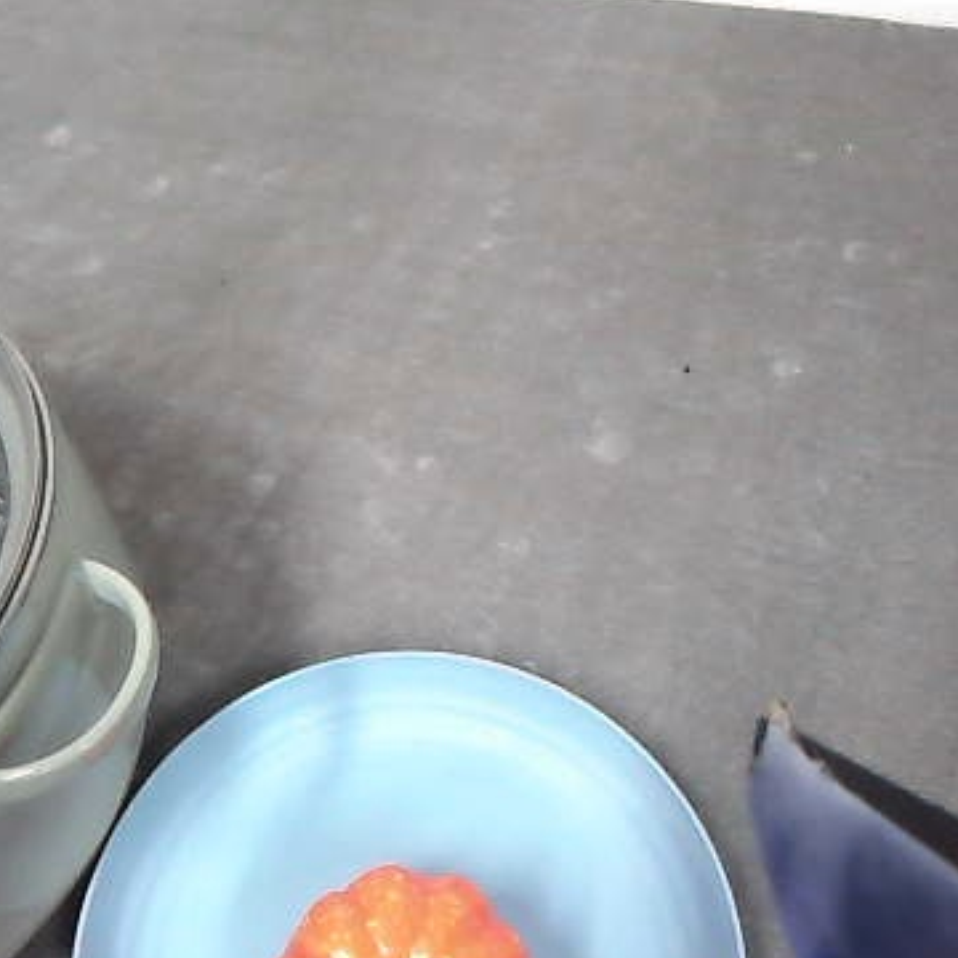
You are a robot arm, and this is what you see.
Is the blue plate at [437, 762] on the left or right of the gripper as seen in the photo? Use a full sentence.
Aligning the TCP with the blue plate at [437, 762] requires a shift to the right.
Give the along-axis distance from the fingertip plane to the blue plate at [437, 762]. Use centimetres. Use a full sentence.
The approach-axis offset between the TCP and the blue plate at [437, 762] is 24.1 centimeters.
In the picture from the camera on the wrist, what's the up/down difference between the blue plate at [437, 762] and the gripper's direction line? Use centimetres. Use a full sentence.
To bring the jaws onto the blue plate at [437, 762] vertically in the wrist view, the gripper should travel 15.7 centimeters down.
